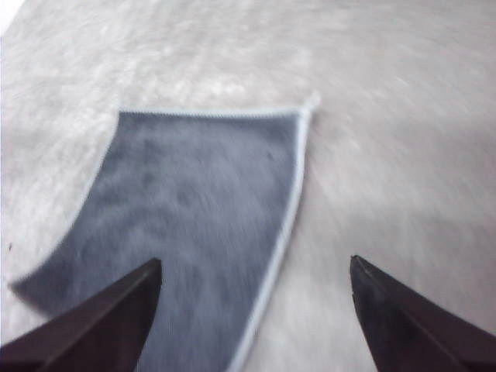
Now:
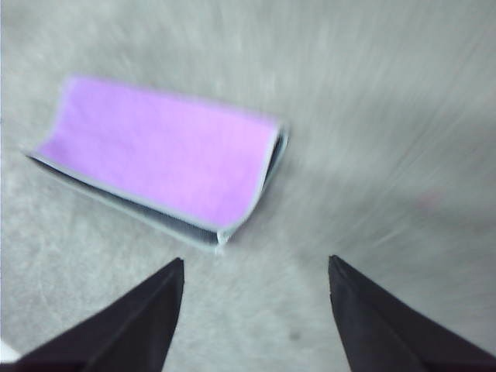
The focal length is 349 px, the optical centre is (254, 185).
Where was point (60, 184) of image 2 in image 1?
hidden
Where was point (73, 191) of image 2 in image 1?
hidden
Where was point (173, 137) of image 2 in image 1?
hidden
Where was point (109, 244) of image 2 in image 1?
out of view
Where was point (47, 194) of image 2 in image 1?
hidden
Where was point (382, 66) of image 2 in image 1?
[378, 178]
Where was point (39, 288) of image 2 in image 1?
out of view
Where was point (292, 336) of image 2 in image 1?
out of view
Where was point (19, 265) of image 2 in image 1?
out of view
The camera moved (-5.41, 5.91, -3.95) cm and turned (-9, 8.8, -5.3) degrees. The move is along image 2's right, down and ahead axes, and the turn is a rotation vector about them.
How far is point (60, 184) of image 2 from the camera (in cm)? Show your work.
Match in image 1: hidden, so can't triangulate
Depth by eye ≈ 35.4 cm
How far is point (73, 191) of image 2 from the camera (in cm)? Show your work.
Match in image 1: hidden, so can't triangulate
Depth by eye ≈ 34.6 cm
